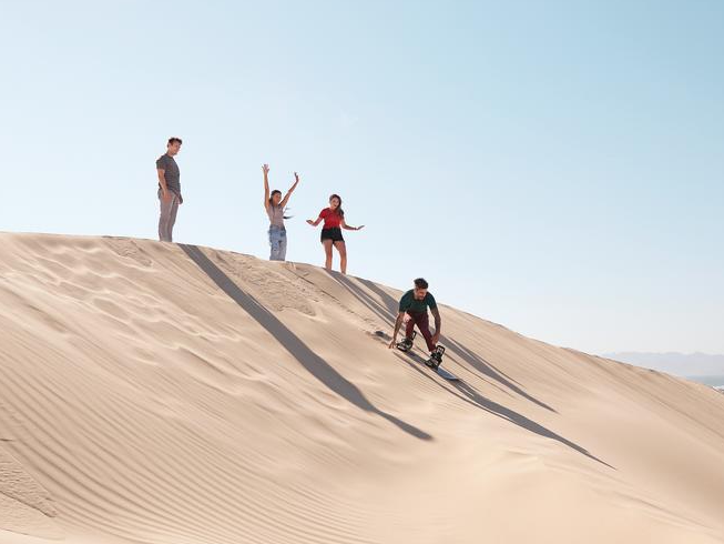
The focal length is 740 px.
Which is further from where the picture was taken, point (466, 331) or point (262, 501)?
point (466, 331)

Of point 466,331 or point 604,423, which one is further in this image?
point 466,331

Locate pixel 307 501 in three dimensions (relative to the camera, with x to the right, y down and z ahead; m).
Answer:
(-0.42, 1.83, 5.95)

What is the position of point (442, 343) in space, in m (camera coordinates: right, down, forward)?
(1.28, 1.13, 11.46)

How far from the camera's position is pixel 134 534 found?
4662mm

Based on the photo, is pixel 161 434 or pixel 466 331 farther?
pixel 466 331

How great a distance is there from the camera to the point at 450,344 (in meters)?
11.6

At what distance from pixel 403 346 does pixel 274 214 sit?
135 inches

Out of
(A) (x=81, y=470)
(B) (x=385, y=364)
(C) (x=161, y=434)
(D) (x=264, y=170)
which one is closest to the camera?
(A) (x=81, y=470)

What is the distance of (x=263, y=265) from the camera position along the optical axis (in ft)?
37.9

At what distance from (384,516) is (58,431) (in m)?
2.50

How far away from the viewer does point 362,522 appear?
18.9ft

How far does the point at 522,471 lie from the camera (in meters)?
6.34

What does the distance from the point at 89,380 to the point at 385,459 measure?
106 inches

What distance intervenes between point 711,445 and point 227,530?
8.60m

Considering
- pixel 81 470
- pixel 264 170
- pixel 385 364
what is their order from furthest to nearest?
pixel 264 170 → pixel 385 364 → pixel 81 470

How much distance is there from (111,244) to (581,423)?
6876mm

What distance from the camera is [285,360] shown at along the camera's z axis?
29.0ft

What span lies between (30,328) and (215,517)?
2720 mm

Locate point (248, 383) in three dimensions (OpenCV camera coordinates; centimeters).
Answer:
(-114, 116, 782)

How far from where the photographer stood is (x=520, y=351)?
12626 millimetres

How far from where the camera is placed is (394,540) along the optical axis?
5.52 meters

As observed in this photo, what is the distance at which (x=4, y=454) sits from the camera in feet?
16.1
